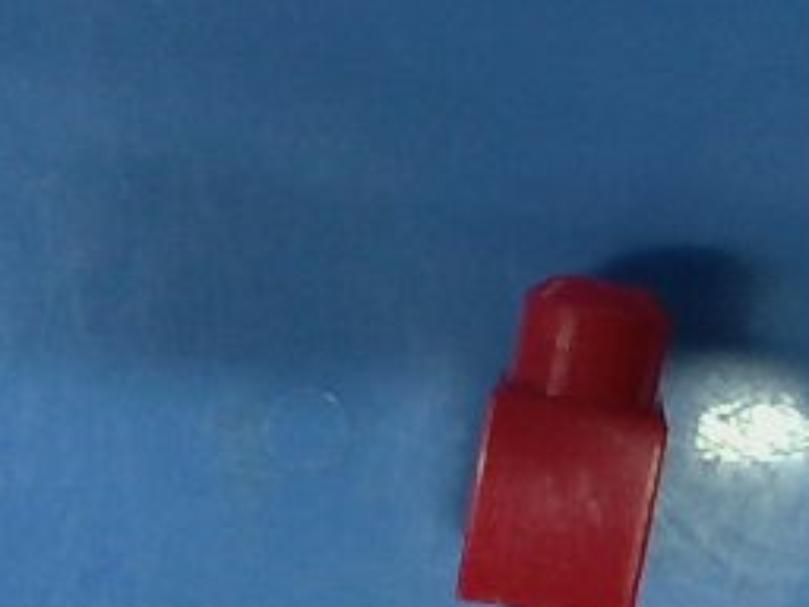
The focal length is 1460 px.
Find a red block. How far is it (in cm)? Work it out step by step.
Position in the image: (573, 450)
Edge pixels: (483, 432), (658, 462)
Size in pixels = sqrt((658 - 483)**2 + (462 - 432)**2) = 178 px
Actual size ~ 3.0 cm
Distance from the camera = focal length * actual size / size in pixels = 1460 * 3.0 / 178 = 24.6 cm
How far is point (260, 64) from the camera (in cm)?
27.2
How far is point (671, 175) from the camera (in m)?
0.274
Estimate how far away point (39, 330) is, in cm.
28.0
